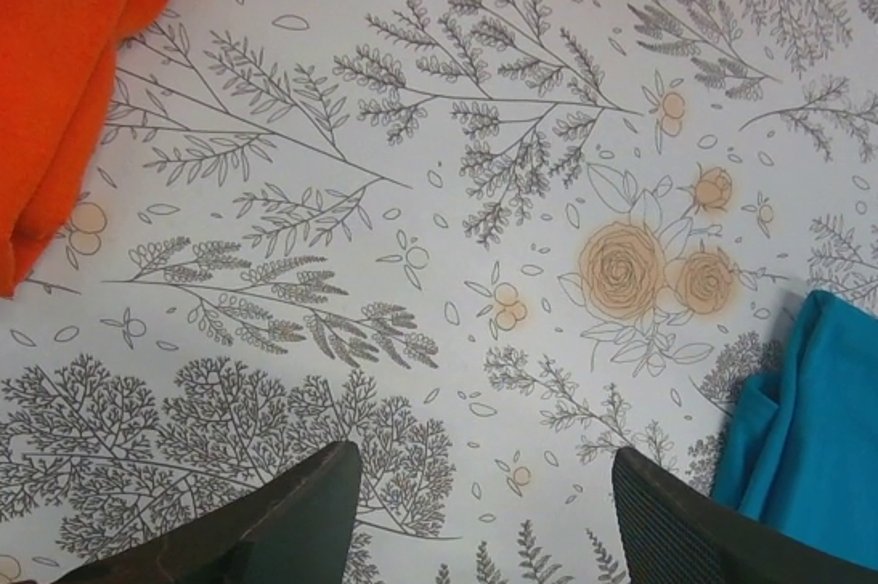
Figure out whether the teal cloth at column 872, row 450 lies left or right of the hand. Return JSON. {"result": "right"}
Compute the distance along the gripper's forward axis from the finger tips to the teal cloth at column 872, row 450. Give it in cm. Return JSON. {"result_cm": 7.8}
